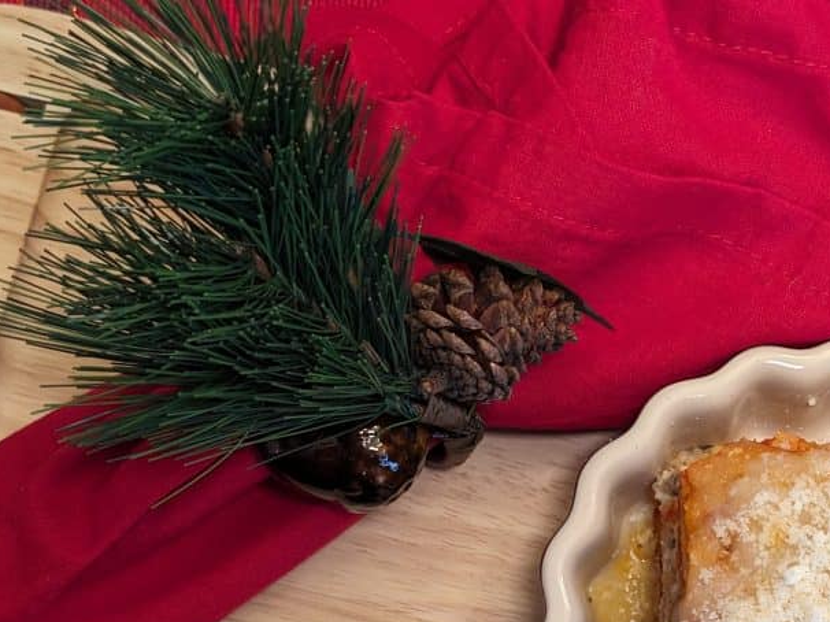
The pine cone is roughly 2.8cm across.
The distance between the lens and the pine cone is 35.9cm.
